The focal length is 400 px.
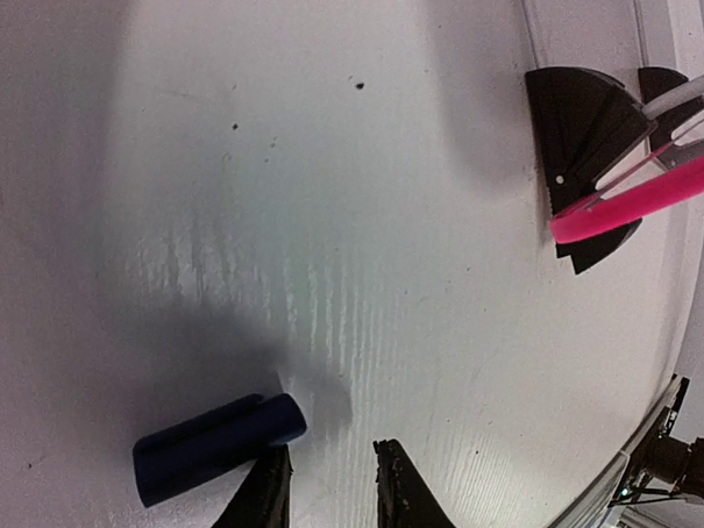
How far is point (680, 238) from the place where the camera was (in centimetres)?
32.7

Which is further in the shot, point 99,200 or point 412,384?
point 412,384

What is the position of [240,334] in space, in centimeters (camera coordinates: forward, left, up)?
(8.3, 2.4, -1.5)

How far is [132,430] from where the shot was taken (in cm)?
7.3

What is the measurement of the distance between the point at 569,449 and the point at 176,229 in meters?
0.279

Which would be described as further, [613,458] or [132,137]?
[613,458]

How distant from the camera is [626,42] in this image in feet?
0.579

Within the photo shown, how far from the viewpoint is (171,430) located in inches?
3.04

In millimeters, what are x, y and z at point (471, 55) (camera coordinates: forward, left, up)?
(105, -37, 63)

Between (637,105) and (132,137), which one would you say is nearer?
(132,137)

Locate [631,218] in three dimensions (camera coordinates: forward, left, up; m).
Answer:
(0.069, -0.059, 0.009)

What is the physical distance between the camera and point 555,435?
203 millimetres

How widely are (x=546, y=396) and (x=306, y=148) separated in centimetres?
17.1

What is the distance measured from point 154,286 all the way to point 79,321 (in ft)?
0.056

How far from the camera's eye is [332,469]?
0.107 m

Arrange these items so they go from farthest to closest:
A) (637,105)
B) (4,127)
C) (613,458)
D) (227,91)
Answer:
1. (613,458)
2. (637,105)
3. (227,91)
4. (4,127)

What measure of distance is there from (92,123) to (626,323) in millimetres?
314

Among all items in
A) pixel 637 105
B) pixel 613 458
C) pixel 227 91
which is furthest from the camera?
pixel 613 458

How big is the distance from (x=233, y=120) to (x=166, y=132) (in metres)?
0.014

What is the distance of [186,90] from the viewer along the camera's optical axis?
6.6cm

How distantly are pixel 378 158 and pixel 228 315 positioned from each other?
5.1 centimetres

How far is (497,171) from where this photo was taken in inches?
4.71

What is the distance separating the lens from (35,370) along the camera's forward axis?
0.194ft
